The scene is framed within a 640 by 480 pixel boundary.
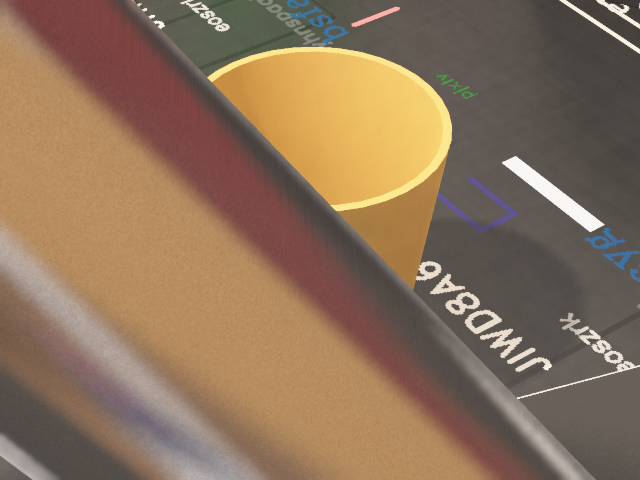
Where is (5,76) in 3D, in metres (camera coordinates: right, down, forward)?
(-0.047, -0.025, 0.236)

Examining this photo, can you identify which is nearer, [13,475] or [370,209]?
[370,209]

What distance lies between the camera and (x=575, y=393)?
569mm

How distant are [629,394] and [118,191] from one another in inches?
14.02

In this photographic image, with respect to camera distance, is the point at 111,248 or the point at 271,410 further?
the point at 271,410

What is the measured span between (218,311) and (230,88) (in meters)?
0.29

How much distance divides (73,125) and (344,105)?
328 millimetres

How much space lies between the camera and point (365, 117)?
0.57m

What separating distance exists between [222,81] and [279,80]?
0.96 inches

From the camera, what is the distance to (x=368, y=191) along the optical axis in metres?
0.58

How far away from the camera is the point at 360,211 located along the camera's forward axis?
493 mm

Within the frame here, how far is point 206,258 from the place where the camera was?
262mm

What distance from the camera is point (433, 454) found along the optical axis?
0.30 metres

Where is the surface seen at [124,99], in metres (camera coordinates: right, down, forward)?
(-0.032, -0.023, 0.253)

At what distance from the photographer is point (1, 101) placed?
9.30 inches

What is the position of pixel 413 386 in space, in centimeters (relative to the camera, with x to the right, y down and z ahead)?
(1.8, 2.8, 29.8)

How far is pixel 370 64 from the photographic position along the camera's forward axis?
0.55m

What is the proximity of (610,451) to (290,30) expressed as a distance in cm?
29.9

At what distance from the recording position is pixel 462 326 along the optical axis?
0.61m

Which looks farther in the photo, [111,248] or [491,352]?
[491,352]

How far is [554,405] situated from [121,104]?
1.127 ft

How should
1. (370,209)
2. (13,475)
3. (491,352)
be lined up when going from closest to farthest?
(370,209) < (13,475) < (491,352)

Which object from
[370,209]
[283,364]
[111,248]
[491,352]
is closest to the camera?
[111,248]
